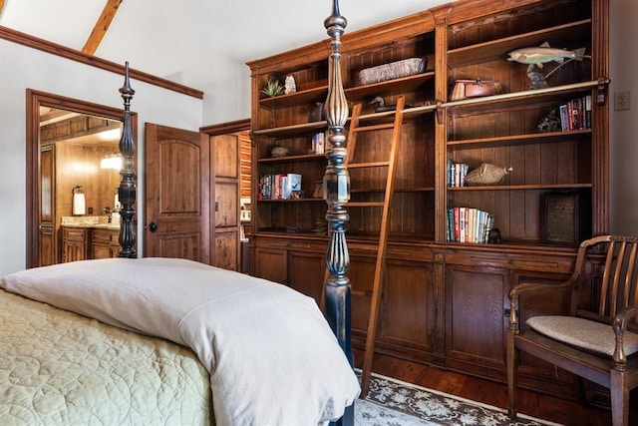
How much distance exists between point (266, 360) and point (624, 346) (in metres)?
1.54

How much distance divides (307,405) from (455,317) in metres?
1.75

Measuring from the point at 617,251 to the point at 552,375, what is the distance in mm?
816

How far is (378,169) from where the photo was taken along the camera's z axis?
10.3 ft

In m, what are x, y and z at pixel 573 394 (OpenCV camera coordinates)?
(1.49, 1.06, 2.10)

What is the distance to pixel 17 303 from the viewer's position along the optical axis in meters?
1.35

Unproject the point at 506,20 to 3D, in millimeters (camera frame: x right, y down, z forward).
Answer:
(1296, -1327, 2484)

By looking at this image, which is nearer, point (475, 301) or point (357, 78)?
point (475, 301)

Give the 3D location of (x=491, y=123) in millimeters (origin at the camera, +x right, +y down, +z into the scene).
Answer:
(1268, -658, 2641)

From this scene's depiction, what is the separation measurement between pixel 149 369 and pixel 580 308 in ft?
7.50

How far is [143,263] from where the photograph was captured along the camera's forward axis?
156 cm

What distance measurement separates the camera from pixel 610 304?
193 centimetres

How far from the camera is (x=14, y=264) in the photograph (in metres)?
2.91

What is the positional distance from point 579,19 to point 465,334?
2208 mm

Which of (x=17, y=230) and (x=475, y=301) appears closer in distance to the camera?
(x=475, y=301)

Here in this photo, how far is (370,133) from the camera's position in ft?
10.3

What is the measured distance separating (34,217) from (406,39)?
10.9 ft

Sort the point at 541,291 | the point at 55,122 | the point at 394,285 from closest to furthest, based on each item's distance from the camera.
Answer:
1. the point at 541,291
2. the point at 394,285
3. the point at 55,122

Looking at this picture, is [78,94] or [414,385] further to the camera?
[78,94]

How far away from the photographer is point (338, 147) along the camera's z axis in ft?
4.93

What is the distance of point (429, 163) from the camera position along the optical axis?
2863 mm

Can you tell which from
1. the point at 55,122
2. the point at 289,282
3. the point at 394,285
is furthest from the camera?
the point at 55,122

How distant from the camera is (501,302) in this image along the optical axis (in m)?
2.30
